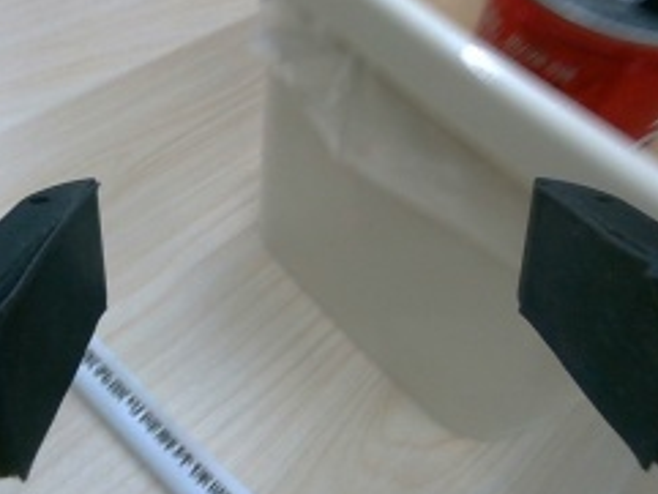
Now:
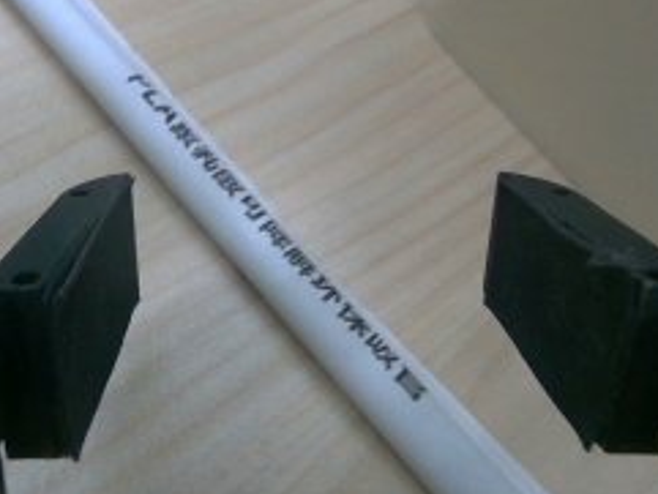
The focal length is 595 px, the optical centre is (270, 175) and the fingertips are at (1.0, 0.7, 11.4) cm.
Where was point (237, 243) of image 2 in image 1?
[126, 432]
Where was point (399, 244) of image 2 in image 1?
[239, 410]
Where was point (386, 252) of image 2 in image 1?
[231, 417]
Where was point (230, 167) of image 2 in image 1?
[122, 374]
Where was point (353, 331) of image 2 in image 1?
[200, 483]
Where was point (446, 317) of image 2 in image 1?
[270, 459]
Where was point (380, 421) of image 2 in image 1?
out of view
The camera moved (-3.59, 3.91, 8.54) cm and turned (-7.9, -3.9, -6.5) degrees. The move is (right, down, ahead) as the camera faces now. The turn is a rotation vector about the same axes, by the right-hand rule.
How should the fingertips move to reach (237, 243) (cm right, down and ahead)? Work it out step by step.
Same point in image 1: (126, 432)
Lens distortion: small
With the camera's turn undone = (126, 432) rotated by (7.9, 3.9, 6.5) degrees = (152, 322)
Disparity in x = 152 - 237 = -85 px
Pixels from centre = 152 - 270 = -118 px
Depth = (focal length * move right - pixels from centre * move ahead) / disparity = (595 * (-3.59) - (-118) * 8.54) / (-85) = (-2136.05 - (-1007.72)) / (-85) = -1128.33 / (-85) = 13.3 cm
Right of the camera = (x - centre x) * depth / focal length = (237 - 270) * 13.3 / 595 = -0.7 cm
Down from the camera = (y - centre y) * depth / focal length = (243 - 175) * 13.3 / 595 = 1.5 cm
From the fingertips = (right, down, depth) - fingertips = (-0.7, 1.5, 13.3) - (1.0, 0.7, 11.4) = (-1.7, 0.8, 1.9) cm
Is that point where the fingertips would close? no
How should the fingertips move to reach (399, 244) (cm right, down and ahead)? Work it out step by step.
Same point in image 1: (239, 410)
Lens distortion: small
With the camera's turn undone = (239, 410) rotated by (7.9, 3.9, 6.5) degrees = (259, 317)
Disparity in x = 259 - 399 = -140 px
Pixels from centre = 259 - 270 = -11 px
Depth = (focal length * move right - pixels from centre * move ahead) / disparity = (595 * (-3.59) - (-11) * 8.54) / (-140) = (-2136.05 - (-93.94)) / (-140) = -2042.11 / (-140) = 14.6 cm
Right of the camera = (x - centre x) * depth / focal length = (399 - 270) * 14.6 / 595 = 3.2 cm
Down from the camera = (y - centre y) * depth / focal length = (244 - 175) * 14.6 / 595 = 1.7 cm
From the fingertips = (right, down, depth) - fingertips = (3.2, 1.7, 14.6) - (1.0, 0.7, 11.4) = (2.2, 1.0, 3.2) cm
Is that point where the fingertips would close? no
